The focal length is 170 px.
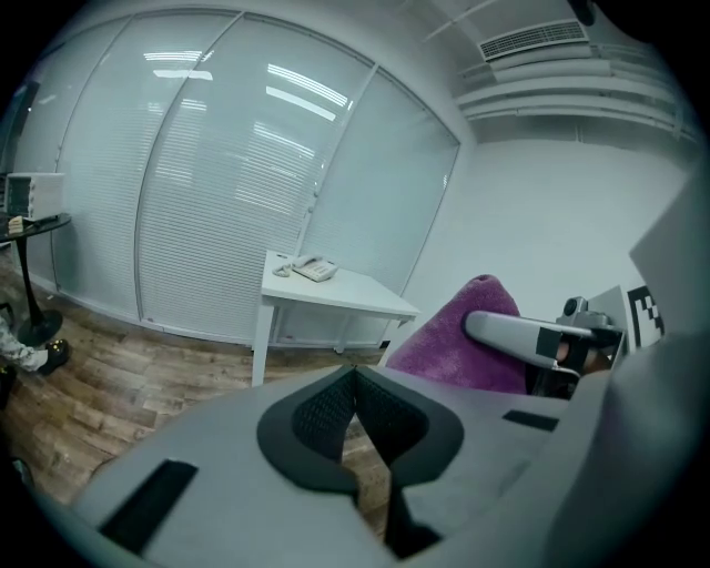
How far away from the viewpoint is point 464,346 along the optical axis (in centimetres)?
12.3

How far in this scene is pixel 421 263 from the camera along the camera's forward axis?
157.7 cm

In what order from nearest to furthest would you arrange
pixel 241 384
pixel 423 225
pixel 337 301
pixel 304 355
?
pixel 337 301 < pixel 241 384 < pixel 304 355 < pixel 423 225

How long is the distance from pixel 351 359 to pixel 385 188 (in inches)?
58.74

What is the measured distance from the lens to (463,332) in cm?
12.6

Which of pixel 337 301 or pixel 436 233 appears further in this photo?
pixel 436 233

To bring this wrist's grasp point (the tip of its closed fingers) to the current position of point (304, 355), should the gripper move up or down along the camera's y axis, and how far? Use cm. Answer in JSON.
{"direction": "down", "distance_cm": 54.2}

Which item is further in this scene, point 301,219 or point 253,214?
point 301,219

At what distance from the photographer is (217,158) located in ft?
2.143

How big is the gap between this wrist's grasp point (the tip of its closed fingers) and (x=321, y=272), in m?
0.691

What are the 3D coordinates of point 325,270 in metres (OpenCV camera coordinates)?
(-0.145, -0.066, 0.803)

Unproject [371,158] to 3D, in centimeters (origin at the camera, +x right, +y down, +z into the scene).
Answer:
(11.4, -91.2, 104.6)

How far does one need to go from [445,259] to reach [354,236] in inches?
33.68

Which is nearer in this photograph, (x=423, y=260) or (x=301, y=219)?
(x=301, y=219)

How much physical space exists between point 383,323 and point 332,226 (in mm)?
1082

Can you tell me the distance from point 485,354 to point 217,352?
1.448 meters

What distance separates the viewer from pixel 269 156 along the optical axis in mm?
783

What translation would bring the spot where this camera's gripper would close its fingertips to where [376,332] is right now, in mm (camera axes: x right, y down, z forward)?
(213, 455, 1590)

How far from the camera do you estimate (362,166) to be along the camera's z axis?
3.437ft

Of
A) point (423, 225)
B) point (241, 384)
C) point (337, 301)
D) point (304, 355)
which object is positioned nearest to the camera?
point (337, 301)

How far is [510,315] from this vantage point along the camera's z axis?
0.107 m

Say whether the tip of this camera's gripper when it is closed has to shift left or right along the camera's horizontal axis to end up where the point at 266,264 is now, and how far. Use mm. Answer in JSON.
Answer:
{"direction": "left", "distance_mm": 403}

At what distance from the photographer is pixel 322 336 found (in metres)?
1.409

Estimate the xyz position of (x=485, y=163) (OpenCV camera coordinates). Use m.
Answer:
(1.312, -1.216, 1.221)

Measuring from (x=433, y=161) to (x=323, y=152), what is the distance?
102.1 centimetres

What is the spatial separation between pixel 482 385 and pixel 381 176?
1.365 m

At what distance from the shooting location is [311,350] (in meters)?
1.389
